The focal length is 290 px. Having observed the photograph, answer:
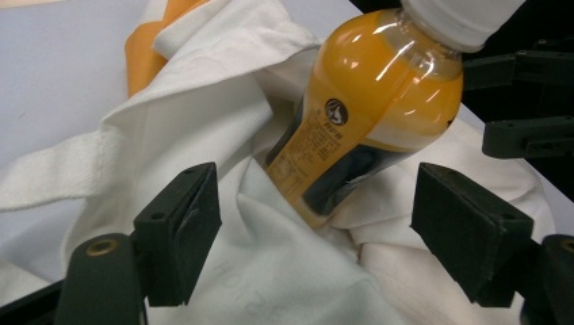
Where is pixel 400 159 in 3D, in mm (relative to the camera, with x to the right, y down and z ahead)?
(44, -1, 115)

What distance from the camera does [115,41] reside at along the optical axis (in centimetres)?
23.2

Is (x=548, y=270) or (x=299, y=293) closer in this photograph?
(x=548, y=270)

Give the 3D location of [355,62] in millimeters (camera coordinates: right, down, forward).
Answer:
(23, -34, 101)

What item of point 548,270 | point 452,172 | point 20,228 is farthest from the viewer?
point 20,228

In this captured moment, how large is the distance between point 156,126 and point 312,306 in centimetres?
11.0

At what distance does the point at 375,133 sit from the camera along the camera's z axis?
104 millimetres

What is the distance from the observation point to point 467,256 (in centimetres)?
7.4

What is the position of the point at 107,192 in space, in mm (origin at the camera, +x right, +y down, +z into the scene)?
(-67, 11, 109)

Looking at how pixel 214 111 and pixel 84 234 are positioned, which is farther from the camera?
pixel 214 111

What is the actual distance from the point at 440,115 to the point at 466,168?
0.429 ft

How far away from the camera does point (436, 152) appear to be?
22.0cm

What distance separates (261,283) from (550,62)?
24.0 cm

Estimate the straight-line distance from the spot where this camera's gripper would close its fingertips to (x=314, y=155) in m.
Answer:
0.024

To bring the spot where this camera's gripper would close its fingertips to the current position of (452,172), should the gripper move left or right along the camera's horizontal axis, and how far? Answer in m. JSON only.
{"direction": "right", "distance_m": 0.042}

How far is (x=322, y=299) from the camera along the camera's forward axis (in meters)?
0.127

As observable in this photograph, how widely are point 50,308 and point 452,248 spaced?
97 mm

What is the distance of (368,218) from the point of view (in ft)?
0.598

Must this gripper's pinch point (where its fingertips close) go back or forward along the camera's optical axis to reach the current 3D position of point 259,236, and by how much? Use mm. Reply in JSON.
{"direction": "forward", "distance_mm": 35}

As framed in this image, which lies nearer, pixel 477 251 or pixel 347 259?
pixel 477 251

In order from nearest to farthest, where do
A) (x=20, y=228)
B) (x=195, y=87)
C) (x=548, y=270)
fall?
(x=548, y=270), (x=195, y=87), (x=20, y=228)

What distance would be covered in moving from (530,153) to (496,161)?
0.127ft

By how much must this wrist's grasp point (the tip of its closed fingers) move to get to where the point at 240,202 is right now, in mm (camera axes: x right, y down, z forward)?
(-34, 13, 37)

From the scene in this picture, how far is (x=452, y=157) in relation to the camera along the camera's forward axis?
215mm

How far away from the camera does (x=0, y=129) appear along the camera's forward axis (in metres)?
0.174

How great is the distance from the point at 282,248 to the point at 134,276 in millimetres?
91

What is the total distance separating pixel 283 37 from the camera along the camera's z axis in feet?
0.495
